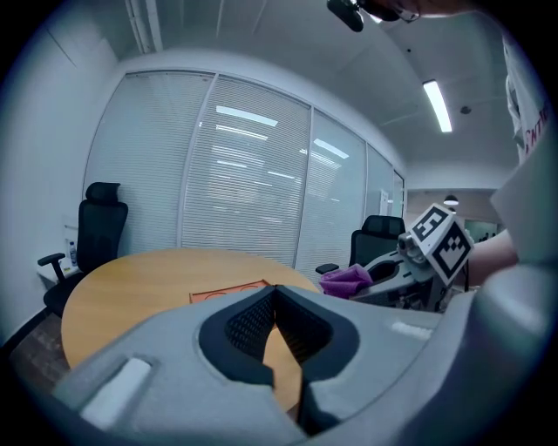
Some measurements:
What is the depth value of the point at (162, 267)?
About 50.4 cm from the camera.
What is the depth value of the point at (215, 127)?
About 96.5 cm from the camera.
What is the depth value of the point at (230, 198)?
About 109.1 cm from the camera.
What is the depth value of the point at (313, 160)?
About 138.4 cm from the camera.
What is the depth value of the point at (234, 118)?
About 101.6 cm from the camera.
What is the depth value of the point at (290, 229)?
About 134.9 cm from the camera.
